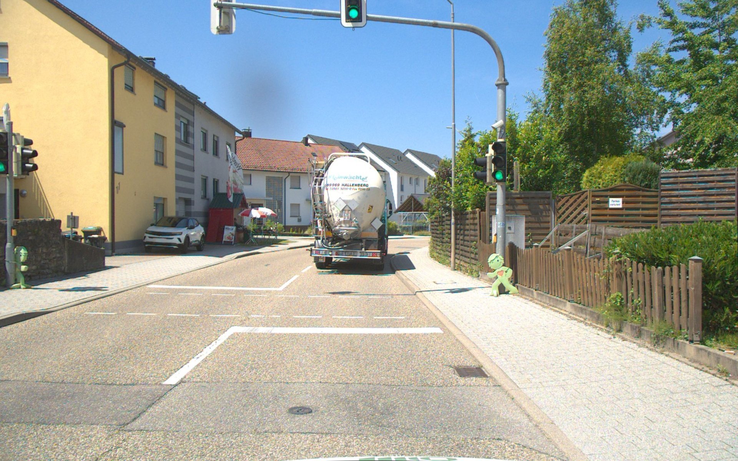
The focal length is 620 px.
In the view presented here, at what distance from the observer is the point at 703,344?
20.5 ft

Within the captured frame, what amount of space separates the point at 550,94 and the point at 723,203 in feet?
30.8

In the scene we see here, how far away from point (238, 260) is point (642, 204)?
15.8 meters

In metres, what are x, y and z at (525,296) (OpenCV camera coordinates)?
(2.98, 1.32, 12.33)

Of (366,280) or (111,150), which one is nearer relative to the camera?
(366,280)

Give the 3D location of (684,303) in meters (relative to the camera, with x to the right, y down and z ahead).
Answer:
(3.38, 0.80, 6.78)

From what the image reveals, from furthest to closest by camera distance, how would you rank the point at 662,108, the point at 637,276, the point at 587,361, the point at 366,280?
the point at 662,108 → the point at 366,280 → the point at 637,276 → the point at 587,361

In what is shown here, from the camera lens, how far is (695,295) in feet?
21.1

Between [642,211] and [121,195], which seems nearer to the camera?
[642,211]

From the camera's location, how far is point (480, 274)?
17.1 m

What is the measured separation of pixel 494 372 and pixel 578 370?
87cm

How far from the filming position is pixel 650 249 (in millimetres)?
7406

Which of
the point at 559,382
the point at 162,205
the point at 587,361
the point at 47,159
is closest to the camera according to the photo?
the point at 559,382

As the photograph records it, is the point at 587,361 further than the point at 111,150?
No

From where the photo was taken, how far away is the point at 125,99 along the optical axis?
84.0 feet

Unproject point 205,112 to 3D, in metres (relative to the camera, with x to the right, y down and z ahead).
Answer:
(-10.44, -6.69, 38.24)

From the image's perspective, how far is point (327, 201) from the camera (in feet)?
66.2

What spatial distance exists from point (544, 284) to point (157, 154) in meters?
23.5

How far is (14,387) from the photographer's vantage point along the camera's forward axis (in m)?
5.89

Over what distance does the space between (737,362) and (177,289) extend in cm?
1217

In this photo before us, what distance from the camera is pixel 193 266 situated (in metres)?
21.5

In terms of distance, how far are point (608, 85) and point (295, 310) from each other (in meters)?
16.6

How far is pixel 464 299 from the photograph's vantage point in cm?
1276
